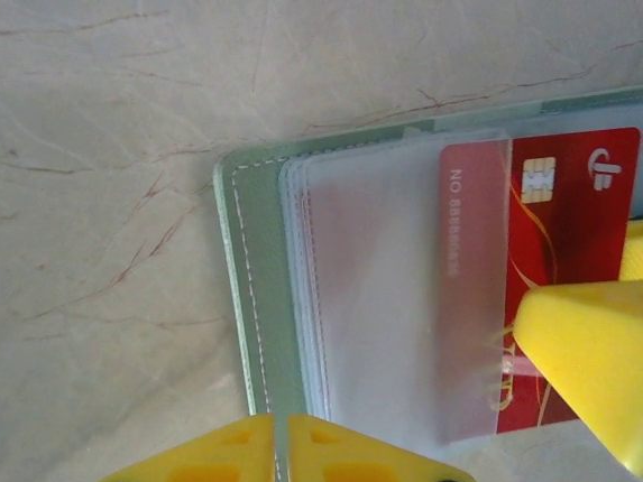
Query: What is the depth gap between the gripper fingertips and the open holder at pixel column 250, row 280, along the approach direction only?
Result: 2.4 centimetres
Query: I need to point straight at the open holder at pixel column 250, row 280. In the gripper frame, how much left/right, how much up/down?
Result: left: 0.7 centimetres and up: 2.5 centimetres
